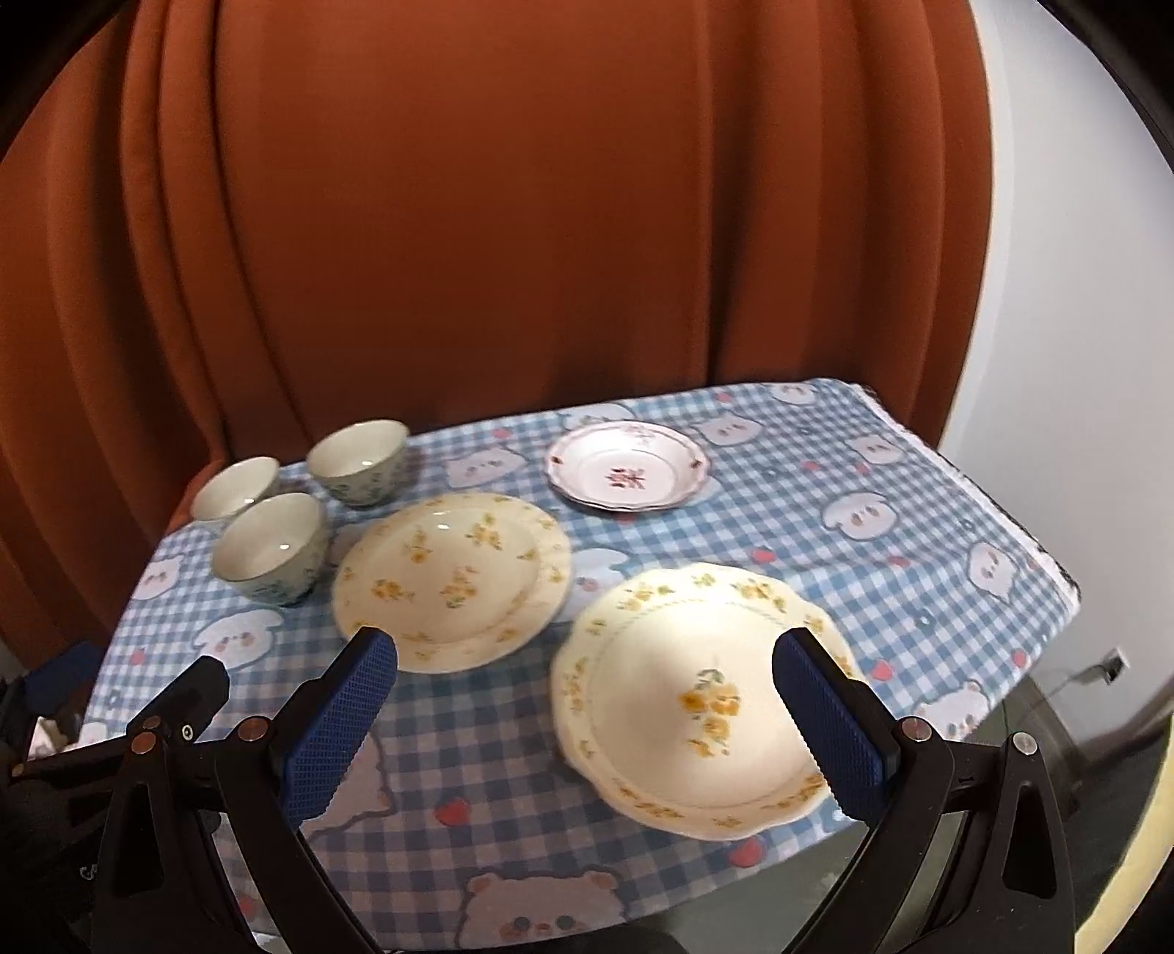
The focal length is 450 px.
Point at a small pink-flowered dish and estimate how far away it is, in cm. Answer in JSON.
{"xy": [613, 465], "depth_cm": 52.2}
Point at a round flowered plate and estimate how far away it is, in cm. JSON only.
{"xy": [670, 713], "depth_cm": 28.1}
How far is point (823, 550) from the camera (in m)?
0.408
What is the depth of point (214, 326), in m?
0.390
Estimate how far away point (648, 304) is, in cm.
57.8
